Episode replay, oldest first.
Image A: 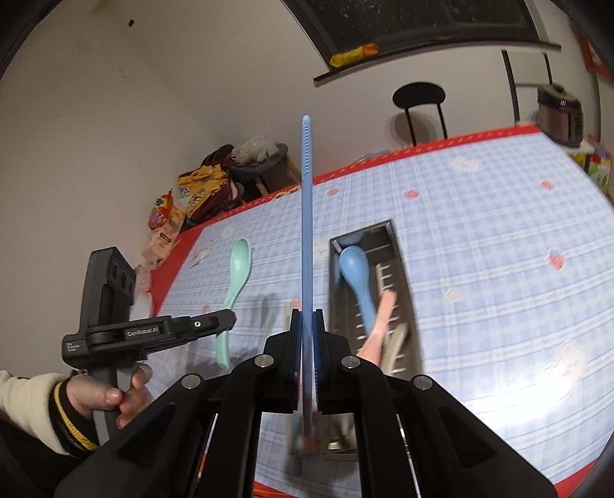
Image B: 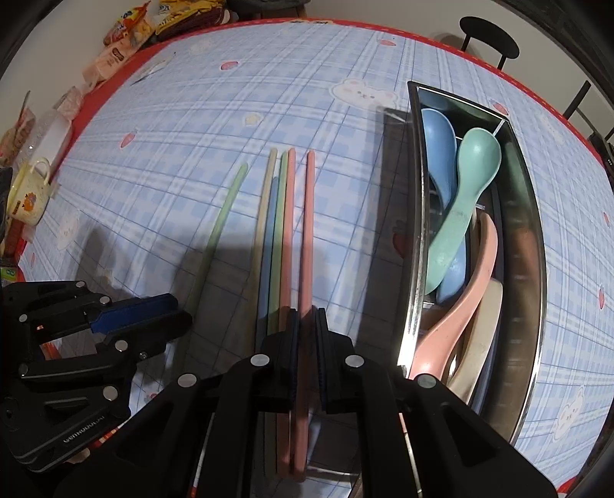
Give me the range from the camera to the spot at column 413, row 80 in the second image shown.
Seen from the camera, the spot at column 413, row 80 in the second image shown lies at a depth of 18.9 centimeters.
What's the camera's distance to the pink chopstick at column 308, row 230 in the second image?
Looking through the camera, the pink chopstick at column 308, row 230 in the second image is about 14.6 centimeters away.
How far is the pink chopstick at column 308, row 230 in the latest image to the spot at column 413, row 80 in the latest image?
The real-world distance between the pink chopstick at column 308, row 230 in the latest image and the spot at column 413, row 80 in the latest image is approximately 22.1 centimeters.
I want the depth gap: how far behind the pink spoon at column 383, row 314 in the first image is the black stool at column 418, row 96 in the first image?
With the pink spoon at column 383, row 314 in the first image set to zero depth, the black stool at column 418, row 96 in the first image sits at 50.5 centimeters.
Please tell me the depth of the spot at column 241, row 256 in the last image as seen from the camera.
The spot at column 241, row 256 in the last image sits 14.7 centimeters from the camera.
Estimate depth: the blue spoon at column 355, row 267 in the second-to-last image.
The range from the camera to the blue spoon at column 355, row 267 in the second-to-last image is 32.1 centimeters.
